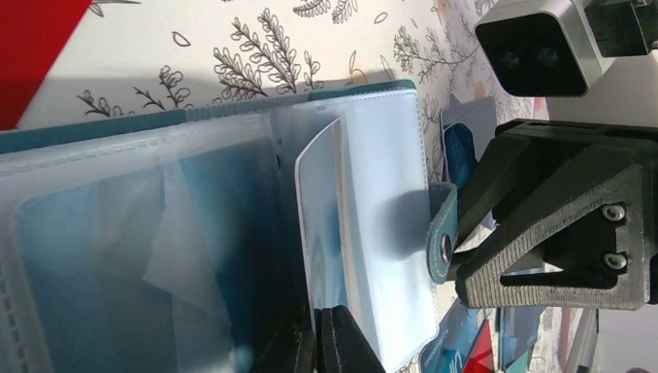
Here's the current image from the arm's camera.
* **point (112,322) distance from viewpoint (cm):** 6.3
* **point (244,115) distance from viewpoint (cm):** 9.4
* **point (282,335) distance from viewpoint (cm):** 7.6
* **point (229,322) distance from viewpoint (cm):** 8.4
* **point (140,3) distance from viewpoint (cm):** 7.8
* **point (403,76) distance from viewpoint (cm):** 16.6
